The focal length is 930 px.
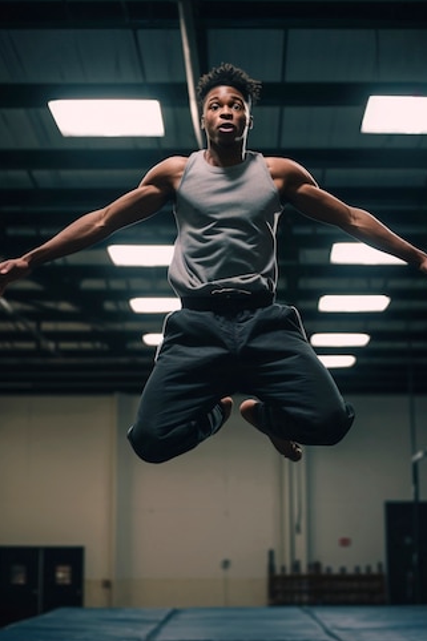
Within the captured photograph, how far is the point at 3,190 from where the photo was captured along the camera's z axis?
8.28 meters

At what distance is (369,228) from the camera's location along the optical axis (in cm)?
306

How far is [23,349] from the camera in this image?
1403cm

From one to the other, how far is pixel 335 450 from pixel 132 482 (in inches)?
138

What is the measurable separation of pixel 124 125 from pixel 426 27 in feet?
6.90

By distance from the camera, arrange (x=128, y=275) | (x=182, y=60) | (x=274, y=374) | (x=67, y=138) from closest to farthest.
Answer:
(x=274, y=374) → (x=182, y=60) → (x=67, y=138) → (x=128, y=275)

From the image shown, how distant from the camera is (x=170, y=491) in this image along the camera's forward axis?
50.7 ft

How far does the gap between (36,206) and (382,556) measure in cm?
952

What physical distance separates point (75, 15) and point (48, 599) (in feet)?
37.6

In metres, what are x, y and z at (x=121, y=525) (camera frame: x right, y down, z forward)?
(-1.51, 3.39, 15.26)

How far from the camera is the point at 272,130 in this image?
7392 millimetres

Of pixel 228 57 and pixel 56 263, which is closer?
pixel 228 57

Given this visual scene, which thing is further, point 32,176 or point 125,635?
point 32,176

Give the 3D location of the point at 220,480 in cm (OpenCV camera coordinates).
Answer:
(11, 269, 1552)

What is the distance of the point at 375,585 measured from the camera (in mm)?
14890

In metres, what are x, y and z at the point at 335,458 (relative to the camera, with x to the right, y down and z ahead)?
(2.08, 2.34, 15.68)

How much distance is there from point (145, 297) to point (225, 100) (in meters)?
7.84

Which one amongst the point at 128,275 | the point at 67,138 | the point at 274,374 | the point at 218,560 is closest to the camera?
the point at 274,374

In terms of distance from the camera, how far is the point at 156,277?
34.0ft

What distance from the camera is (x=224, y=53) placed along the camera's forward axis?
626 cm

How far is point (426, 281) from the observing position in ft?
35.8

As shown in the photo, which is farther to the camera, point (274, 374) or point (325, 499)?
point (325, 499)

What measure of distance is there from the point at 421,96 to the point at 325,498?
10444 mm
